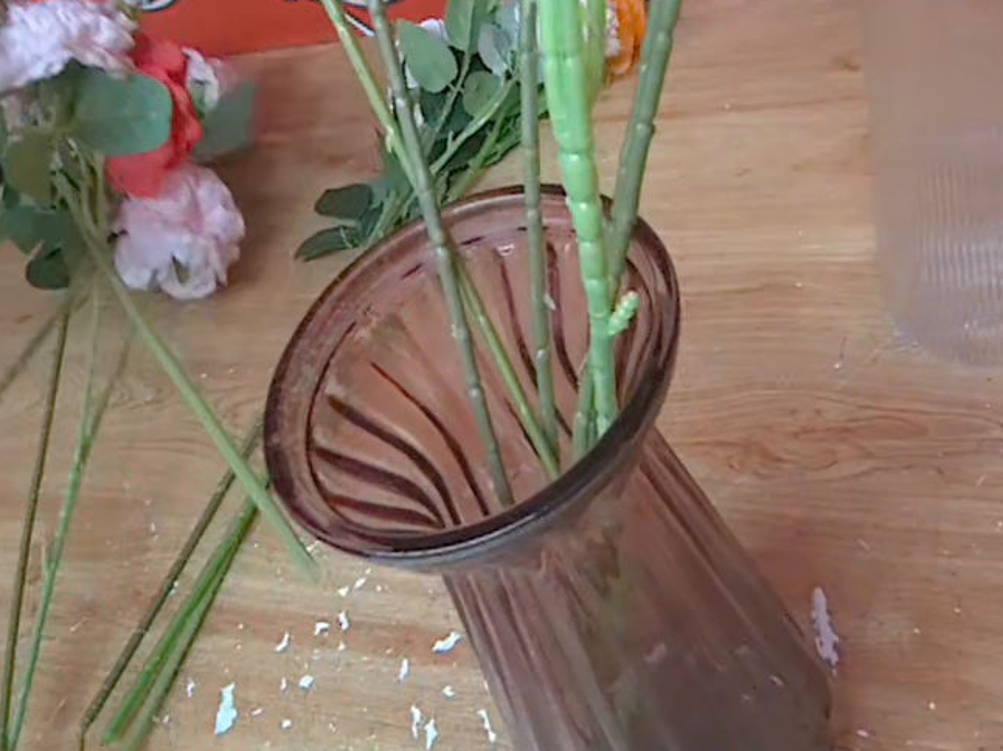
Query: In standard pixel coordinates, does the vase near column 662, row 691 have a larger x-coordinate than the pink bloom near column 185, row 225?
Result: Yes
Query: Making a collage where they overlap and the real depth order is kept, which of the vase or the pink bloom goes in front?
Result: The vase
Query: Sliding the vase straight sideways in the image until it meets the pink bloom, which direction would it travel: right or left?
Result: Left
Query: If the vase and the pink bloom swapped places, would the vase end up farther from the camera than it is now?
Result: Yes
